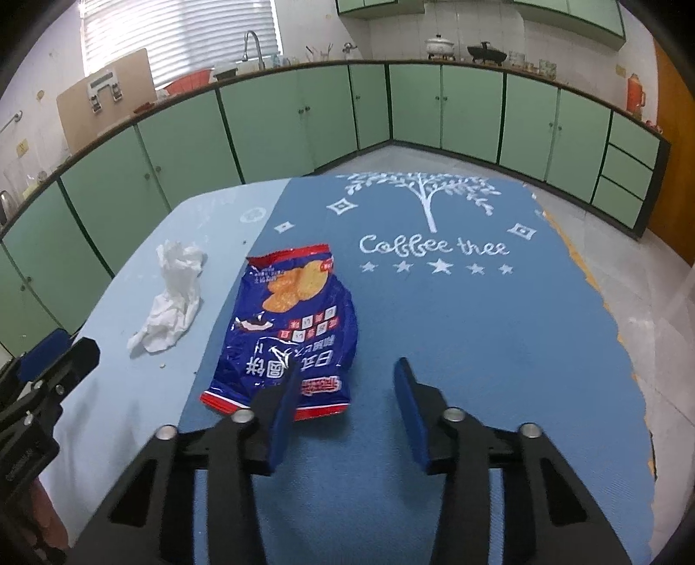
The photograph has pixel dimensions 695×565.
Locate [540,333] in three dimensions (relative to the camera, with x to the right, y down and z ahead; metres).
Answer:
(0.131, 0.025, 0.146)

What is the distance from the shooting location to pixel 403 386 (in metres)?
0.10

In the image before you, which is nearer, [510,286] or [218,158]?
[510,286]

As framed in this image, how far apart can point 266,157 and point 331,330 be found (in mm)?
1493

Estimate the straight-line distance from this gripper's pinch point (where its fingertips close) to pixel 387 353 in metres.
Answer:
0.03

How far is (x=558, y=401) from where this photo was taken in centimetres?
11.2

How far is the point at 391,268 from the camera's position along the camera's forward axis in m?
0.20

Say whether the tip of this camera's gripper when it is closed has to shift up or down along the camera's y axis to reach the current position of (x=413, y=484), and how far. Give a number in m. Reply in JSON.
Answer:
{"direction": "down", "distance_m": 0.053}

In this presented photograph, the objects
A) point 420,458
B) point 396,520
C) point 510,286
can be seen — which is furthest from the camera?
point 510,286

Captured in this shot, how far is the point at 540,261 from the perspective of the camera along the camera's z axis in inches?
7.54

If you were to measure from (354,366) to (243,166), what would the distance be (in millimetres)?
1452

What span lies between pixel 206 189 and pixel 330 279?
4.419 feet

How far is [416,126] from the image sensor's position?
1765 millimetres

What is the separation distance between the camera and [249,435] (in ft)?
0.23

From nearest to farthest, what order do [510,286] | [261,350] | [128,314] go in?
[261,350] → [510,286] → [128,314]

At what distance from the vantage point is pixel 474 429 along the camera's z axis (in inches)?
2.61

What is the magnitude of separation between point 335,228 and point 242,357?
15.0cm

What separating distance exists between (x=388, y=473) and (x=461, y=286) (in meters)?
0.14

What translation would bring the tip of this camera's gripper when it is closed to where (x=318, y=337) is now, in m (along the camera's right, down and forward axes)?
(-0.018, -0.013, 0.017)

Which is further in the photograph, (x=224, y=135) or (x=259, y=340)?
(x=224, y=135)

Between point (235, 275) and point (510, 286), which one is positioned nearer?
point (510, 286)

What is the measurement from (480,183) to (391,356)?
0.896ft

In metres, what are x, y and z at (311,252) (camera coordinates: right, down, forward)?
(-0.027, -0.033, 0.197)

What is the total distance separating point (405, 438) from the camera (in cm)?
11.9

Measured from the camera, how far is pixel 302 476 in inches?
4.30

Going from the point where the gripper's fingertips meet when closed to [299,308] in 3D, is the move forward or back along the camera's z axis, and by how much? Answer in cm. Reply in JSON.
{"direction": "forward", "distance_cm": 4.0}

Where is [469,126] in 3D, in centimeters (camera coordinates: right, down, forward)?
(85.9, -120.6, 146.5)
